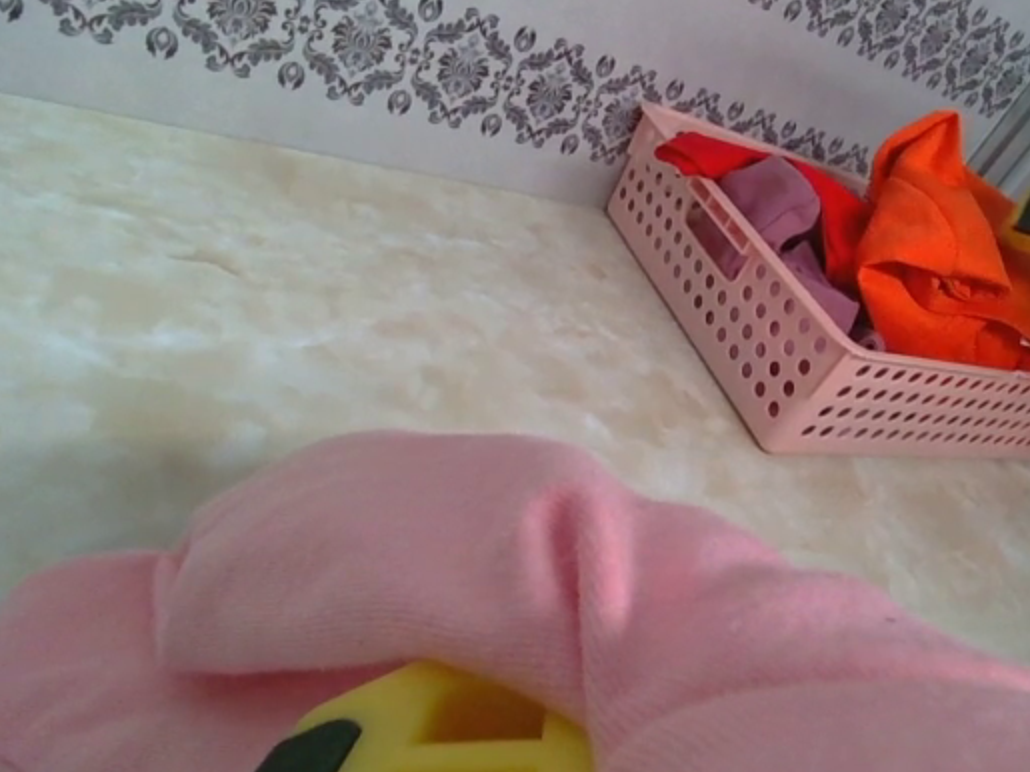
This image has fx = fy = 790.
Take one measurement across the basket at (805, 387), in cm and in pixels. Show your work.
Actual span: about 30.1 cm
Edge pixels: (620, 176), (971, 457)
Span in pixels = sqrt((971 - 620)^2 + (457 - 176)^2) = 450 px
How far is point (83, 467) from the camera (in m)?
0.24
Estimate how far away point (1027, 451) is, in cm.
55.5
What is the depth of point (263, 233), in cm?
36.5
